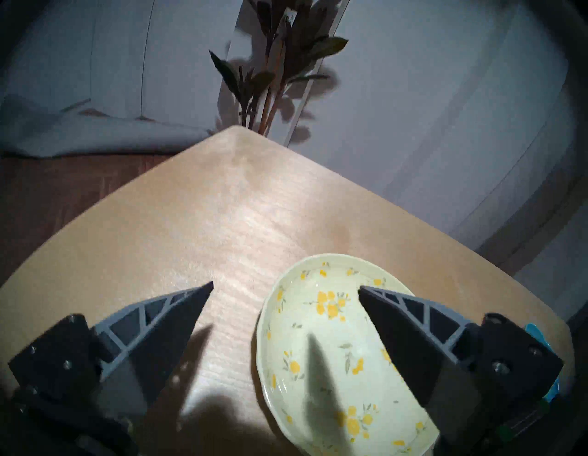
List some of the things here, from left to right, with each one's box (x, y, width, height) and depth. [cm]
1. green leafy plant: [210, 0, 138, 134]; 90.5 cm
2. yellow floral plate: [256, 254, 183, 202]; 16.4 cm

